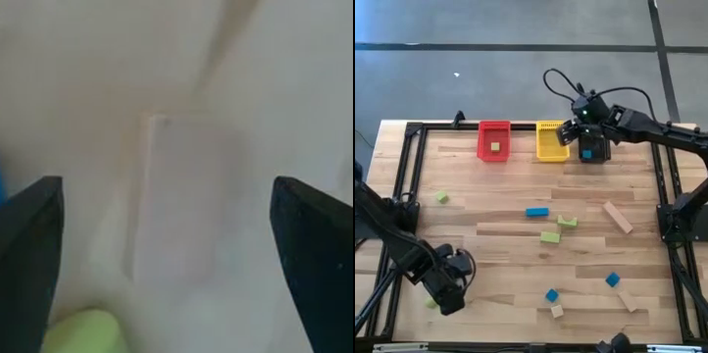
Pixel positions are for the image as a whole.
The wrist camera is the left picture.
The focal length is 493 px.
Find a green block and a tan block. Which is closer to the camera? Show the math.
Green block: pixel (85, 347), depth ≈ 17.3 cm
Tan block: pixel (173, 203), depth ≈ 19.4 cm
Compare the depths: 17.3 < 19.4
Closer to the camera: green block
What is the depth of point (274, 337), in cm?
21.6
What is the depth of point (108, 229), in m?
0.189
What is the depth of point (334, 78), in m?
0.202
